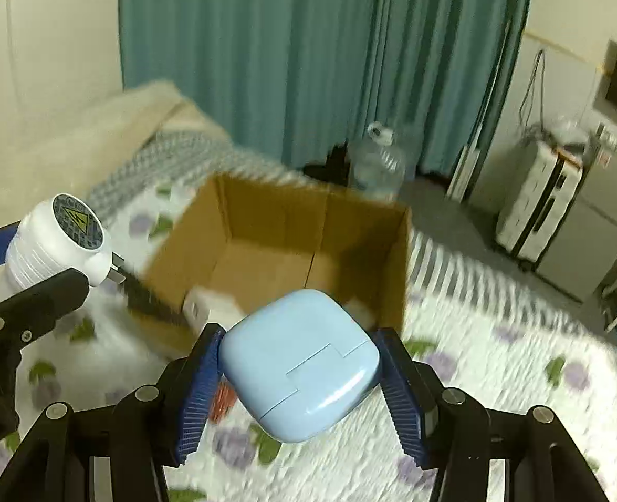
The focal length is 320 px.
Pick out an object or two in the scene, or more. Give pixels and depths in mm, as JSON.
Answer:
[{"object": "pale blue rounded case", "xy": [301, 362], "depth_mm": 98}, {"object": "bed", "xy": [529, 362], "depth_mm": 310}, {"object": "open cardboard box", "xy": [301, 231], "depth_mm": 389}]

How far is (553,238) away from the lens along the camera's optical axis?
131.1 centimetres

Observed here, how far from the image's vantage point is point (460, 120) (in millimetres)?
1772

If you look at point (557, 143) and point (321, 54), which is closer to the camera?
point (557, 143)

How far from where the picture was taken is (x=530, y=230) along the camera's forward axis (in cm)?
136.9

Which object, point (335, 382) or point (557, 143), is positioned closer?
point (335, 382)

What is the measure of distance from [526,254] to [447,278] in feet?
4.66

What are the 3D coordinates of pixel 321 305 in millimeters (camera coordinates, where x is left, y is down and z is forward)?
(-5, 19, 114)

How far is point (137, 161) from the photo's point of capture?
21.76 inches

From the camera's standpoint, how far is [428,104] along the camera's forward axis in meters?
1.85

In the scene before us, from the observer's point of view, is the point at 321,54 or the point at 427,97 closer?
the point at 321,54

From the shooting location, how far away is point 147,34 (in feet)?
2.60

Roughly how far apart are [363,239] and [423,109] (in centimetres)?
187.6

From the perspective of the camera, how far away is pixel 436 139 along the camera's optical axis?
191.3 cm

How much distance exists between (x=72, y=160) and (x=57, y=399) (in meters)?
0.48

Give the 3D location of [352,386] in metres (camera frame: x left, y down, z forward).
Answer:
(-0.014, 0.043, 0.096)

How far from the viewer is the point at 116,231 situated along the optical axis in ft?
1.35

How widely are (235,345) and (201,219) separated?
0.27 meters
